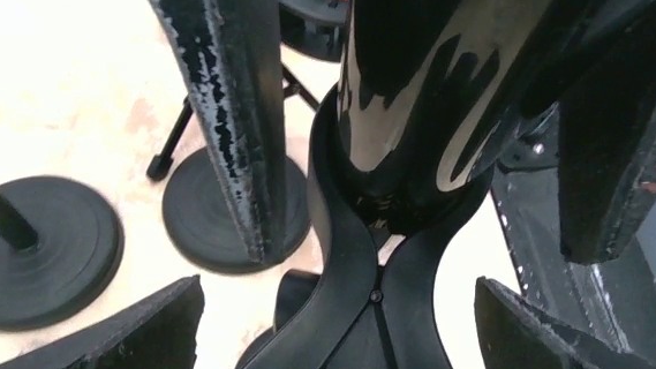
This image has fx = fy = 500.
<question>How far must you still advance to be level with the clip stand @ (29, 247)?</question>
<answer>About 0.113 m.</answer>
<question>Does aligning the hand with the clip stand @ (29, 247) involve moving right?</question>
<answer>No.</answer>
